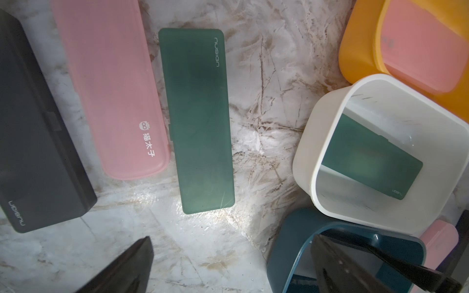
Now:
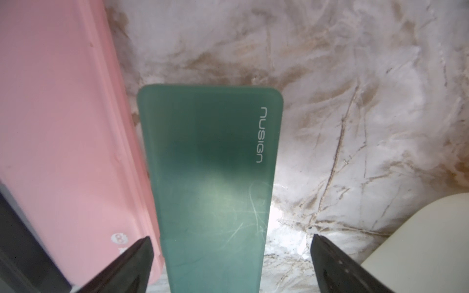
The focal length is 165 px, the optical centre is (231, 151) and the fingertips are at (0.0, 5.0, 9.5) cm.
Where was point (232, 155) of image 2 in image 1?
[204, 63]
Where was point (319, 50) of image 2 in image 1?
[240, 21]
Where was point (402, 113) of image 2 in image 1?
[288, 52]
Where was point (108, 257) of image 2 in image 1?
[136, 142]
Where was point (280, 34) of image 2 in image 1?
[221, 13]
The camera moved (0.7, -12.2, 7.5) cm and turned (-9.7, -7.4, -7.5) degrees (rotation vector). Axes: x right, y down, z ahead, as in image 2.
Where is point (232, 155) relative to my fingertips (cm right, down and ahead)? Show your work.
Same point in image 1: (204, 63)
Lens distortion: small, but non-square pixels can throw off triangulation
Estimated depth: about 8.5 cm
Right of the camera = (x - centre x) * depth / focal length = (232 - 231) * 8.5 / 165 = 0.1 cm
Down from the camera = (y - centre y) * depth / focal length = (155 - 151) * 8.5 / 165 = 0.2 cm
Offset = (right, down, depth) - fingertips = (0.1, 0.2, 8.5) - (0.0, 5.0, 9.5) = (0.1, -4.8, -1.0) cm
Between the fingers? no
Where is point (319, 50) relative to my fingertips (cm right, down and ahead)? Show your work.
Same point in image 1: (240, 21)
Lens distortion: small, but non-square pixels can throw off triangulation
Estimated depth: about 9.2 cm
Right of the camera: about 4.9 cm
Down from the camera: about -5.3 cm
Offset = (right, down, depth) - fingertips = (4.9, -5.3, 9.2) - (0.0, 5.0, 9.5) = (4.9, -10.3, -0.3) cm
Between the fingers? no
